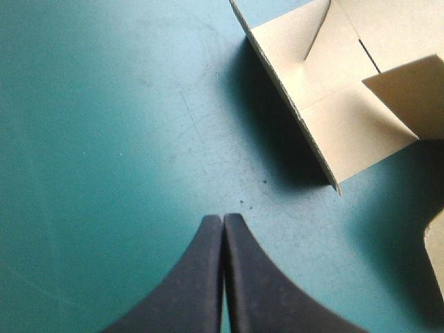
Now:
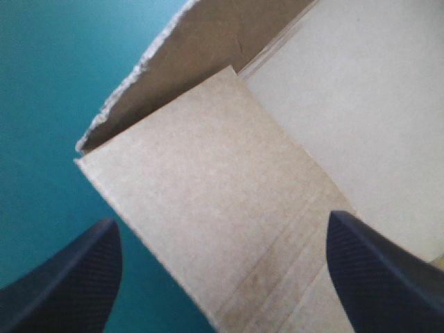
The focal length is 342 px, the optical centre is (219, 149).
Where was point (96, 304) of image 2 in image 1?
on the gripper
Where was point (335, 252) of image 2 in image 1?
on the gripper
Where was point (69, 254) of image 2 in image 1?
on the gripper
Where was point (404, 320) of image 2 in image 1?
on the gripper
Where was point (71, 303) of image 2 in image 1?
on the gripper
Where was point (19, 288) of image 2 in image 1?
on the gripper
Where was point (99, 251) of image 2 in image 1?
on the gripper
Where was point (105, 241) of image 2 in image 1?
on the gripper
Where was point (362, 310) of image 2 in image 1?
on the gripper
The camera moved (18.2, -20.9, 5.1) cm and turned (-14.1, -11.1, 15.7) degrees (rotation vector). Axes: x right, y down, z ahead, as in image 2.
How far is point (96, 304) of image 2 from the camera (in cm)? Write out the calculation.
Match in image 1: it moves with the camera, so can't triangulate
Depth by eye ≈ 9.9 cm
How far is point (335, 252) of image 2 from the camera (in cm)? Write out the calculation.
Match in image 1: it moves with the camera, so can't triangulate
Depth by eye ≈ 11.1 cm
